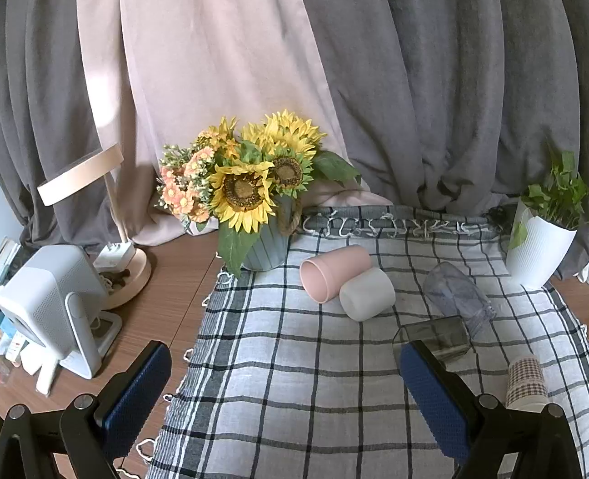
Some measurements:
I want to know how far the pink cup at x=331, y=270 is from the camera. Give it in inches. Round it. Number only. Answer: 16
How far into the scene is pixel x=352, y=348, counting from the camera? Give it in inches. Round it. Number only. Answer: 14
Which is farther from the spot the photo was taken from, pixel x=398, y=318 or pixel x=353, y=457? Answer: pixel x=398, y=318
Who's closer to the camera, the white cup at x=366, y=294 or pixel x=351, y=450? Answer: pixel x=351, y=450
What's the distance from my viewpoint to pixel x=353, y=242? Give it in inches. Round it. Number only. Answer: 22
Depth to pixel x=262, y=324, please. Give it in inches. Round it. Number only. Answer: 16
What's the distance to pixel x=514, y=330 from the camera position? Give it in inches. Round it. Number only. Answer: 13
